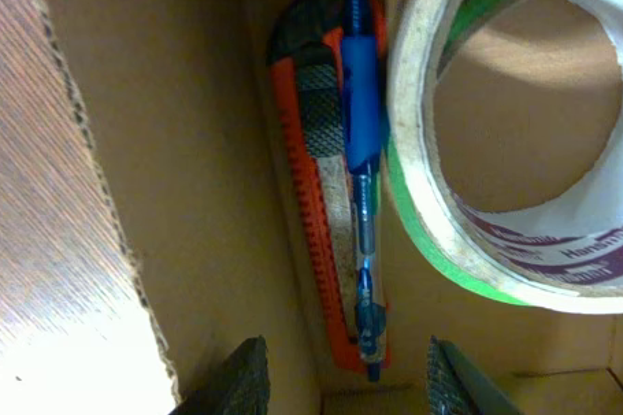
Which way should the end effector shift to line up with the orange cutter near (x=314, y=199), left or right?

left

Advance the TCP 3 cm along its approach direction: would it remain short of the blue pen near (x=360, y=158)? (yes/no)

yes

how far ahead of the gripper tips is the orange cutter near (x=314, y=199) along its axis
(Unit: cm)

approximately 6.6 cm

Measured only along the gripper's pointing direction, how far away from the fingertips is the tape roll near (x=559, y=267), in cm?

approximately 1.7 cm

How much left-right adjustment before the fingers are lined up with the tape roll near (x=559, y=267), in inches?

right: 2.0 in

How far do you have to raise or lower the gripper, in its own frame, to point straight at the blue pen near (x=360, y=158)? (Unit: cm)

up: 2.5 cm

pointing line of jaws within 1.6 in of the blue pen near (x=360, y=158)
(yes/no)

yes

